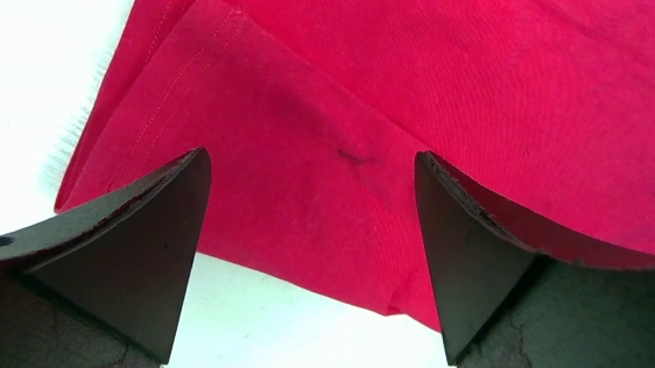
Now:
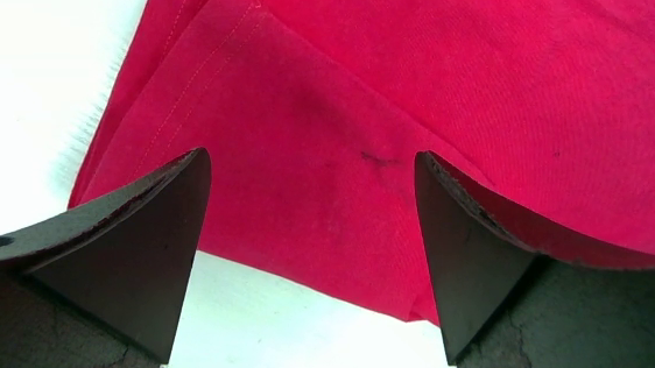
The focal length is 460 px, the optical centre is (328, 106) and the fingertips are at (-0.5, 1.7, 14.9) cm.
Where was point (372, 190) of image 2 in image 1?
[350, 187]
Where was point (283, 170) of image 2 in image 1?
[264, 169]
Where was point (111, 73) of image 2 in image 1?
[97, 77]
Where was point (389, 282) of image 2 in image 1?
[369, 277]
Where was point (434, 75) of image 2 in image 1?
[406, 77]
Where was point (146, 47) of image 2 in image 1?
[131, 51]
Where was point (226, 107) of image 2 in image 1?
[209, 109]
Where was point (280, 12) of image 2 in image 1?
[259, 17]
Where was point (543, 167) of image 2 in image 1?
[513, 164]
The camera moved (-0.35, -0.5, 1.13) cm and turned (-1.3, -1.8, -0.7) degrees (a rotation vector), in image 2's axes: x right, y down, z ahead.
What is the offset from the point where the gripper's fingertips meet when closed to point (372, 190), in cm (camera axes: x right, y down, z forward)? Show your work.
In image 1: (350, 187)
Lens distortion: small
With the camera's turn undone = (350, 187) rotated by (1.3, 1.8, 0.7) degrees = (363, 177)
Parallax in y = 177 - 190 = -13 px
Pixels from centre = 177 - 106 = 71 px
Depth = (focal length · move down - pixels from centre · move ahead) / parallax = (460 · (-0.5) - 71 · 1.13) / (-13) = (-230 - 80.23) / (-13) = -310.23 / (-13) = 23.9 cm
Right of the camera = (x - centre x) · depth / focal length = (372 - 328) · 23.9 / 460 = 2.3 cm
Down from the camera = (y - centre y) · depth / focal length = (190 - 106) · 23.9 / 460 = 4.4 cm
Offset = (right, down, depth) - fingertips = (2.3, 4.4, 23.9) - (-0.5, 1.7, 14.9) = (2.8, 2.7, 9.0) cm
Would closing now pinch that exact spot? no
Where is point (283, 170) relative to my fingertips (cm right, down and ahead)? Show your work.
In image 1: (264, 169)
Lens distortion: small
With the camera's turn undone = (264, 169) rotated by (1.3, 1.8, 0.7) degrees = (278, 157)
Parallax in y = 157 - 170 = -13 px
Pixels from centre = 157 - 106 = 51 px
Depth = (focal length · move down - pixels from centre · move ahead) / parallax = (460 · (-0.5) - 51 · 1.13) / (-13) = (-230 - 57.63) / (-13) = -287.63 / (-13) = 22.1 cm
Right of the camera = (x - centre x) · depth / focal length = (283 - 328) · 22.1 / 460 = -2.2 cm
Down from the camera = (y - centre y) · depth / focal length = (170 - 106) · 22.1 / 460 = 3.1 cm
Offset = (right, down, depth) - fingertips = (-2.2, 3.1, 22.1) - (-0.5, 1.7, 14.9) = (-1.7, 1.4, 7.2) cm
Would closing now pinch that exact spot? no
